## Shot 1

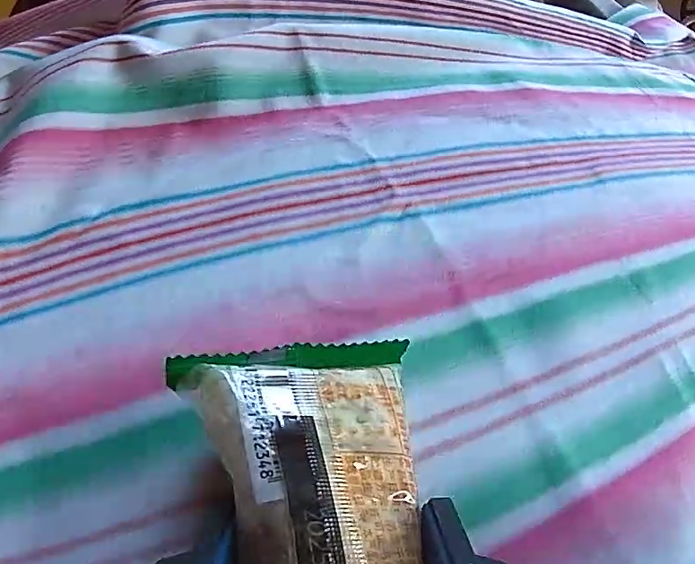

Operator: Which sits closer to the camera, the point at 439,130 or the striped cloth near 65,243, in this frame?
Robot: The striped cloth near 65,243.
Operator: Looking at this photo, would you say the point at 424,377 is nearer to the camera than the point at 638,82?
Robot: Yes.
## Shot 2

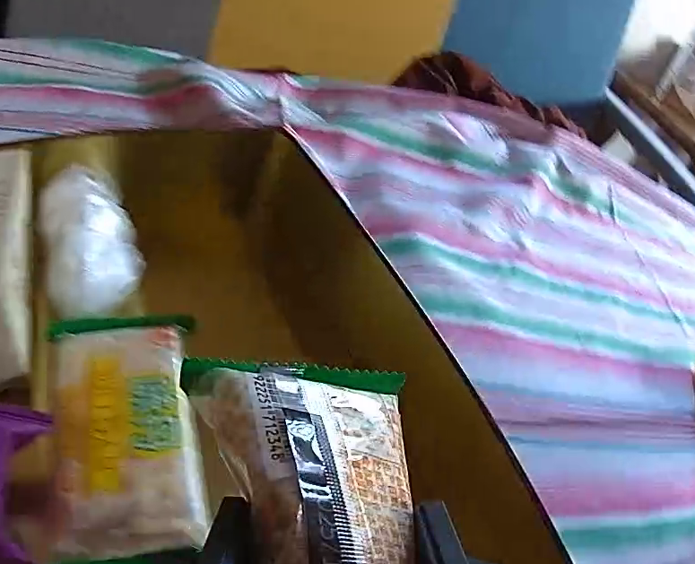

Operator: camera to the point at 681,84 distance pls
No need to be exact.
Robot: 1111 mm.
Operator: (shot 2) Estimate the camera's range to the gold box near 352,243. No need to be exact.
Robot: 234 mm.
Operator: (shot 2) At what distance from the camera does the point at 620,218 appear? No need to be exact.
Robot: 501 mm.
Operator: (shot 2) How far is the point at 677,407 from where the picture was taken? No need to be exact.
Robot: 317 mm.
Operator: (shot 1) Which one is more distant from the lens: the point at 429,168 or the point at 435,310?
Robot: The point at 429,168.
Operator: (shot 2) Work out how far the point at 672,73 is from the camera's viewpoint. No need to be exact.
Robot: 1120 mm.
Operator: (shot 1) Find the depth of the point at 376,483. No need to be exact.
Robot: 109 mm.
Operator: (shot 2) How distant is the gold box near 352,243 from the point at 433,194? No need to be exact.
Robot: 172 mm.
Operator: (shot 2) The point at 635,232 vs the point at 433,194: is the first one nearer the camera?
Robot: No.
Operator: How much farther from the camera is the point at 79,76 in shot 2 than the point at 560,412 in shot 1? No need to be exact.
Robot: 225 mm.
